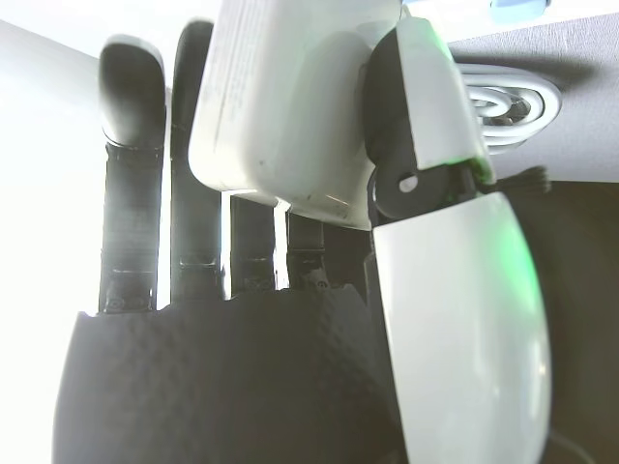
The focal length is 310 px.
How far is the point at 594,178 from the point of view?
429 mm
